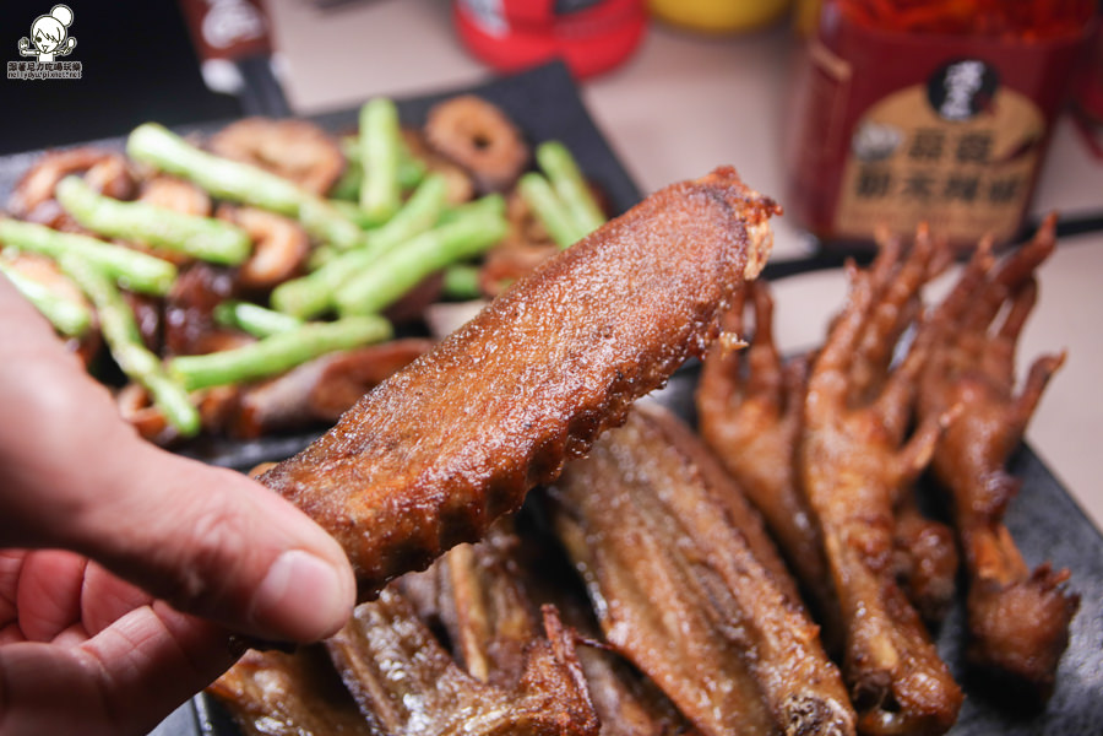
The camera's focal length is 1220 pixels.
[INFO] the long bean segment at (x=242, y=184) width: 0.4 inches
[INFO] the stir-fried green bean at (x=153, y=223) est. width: 0.3 inches
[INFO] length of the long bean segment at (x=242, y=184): 2.6 inches
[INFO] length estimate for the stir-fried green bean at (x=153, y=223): 2.0 inches
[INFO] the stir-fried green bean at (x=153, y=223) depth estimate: 11.9 inches
